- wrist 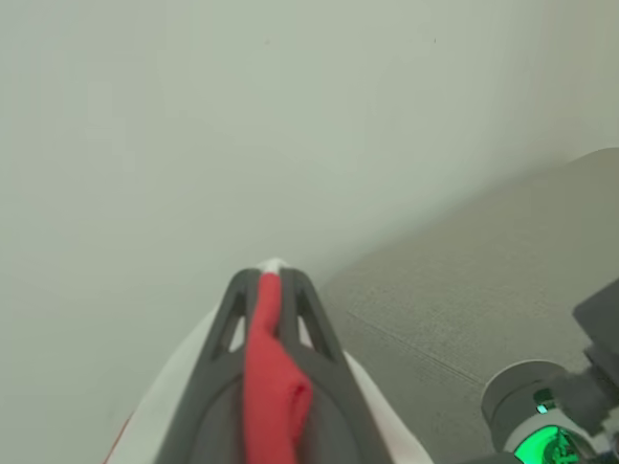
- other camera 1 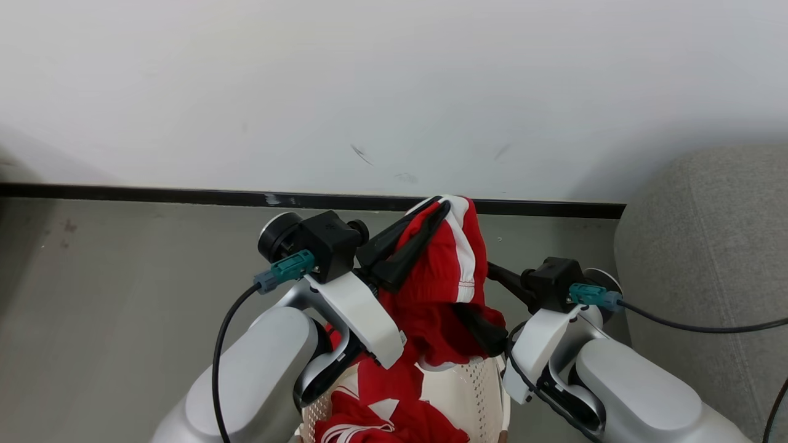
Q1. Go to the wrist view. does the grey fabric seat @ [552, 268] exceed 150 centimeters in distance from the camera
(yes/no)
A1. No

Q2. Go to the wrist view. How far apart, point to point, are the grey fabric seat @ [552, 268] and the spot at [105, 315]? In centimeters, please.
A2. Roughly 53.8 centimeters

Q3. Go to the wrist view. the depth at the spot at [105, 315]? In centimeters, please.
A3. Roughly 55.6 centimeters

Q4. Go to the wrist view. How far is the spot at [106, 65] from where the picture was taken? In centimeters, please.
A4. Roughly 45.9 centimeters

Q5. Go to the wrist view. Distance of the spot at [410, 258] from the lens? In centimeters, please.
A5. Roughly 68.2 centimeters

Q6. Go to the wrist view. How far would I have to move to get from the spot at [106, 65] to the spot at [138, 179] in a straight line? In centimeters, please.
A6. Roughly 12.0 centimeters

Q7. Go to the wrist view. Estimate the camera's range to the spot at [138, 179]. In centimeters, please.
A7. Roughly 52.4 centimeters

